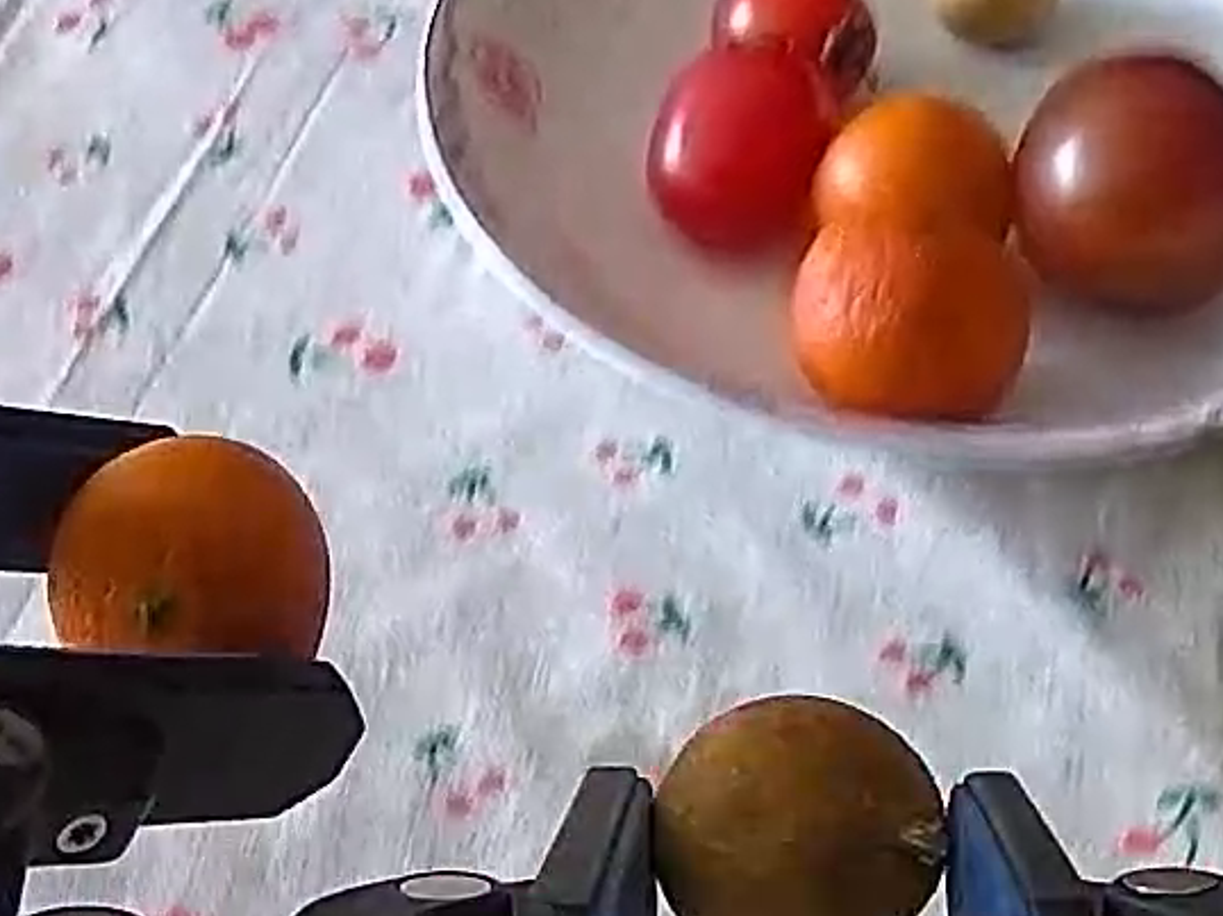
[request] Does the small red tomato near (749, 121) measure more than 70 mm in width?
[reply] No.
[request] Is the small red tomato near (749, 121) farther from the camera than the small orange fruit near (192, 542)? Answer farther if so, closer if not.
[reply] Farther.
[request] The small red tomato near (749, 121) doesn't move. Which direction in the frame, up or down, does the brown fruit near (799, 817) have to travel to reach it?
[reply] Up.
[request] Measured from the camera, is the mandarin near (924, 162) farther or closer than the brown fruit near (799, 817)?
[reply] Farther.
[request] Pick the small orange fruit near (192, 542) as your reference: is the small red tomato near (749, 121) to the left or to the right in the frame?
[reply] Right.
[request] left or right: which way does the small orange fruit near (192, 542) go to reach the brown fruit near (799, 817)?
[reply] Right.
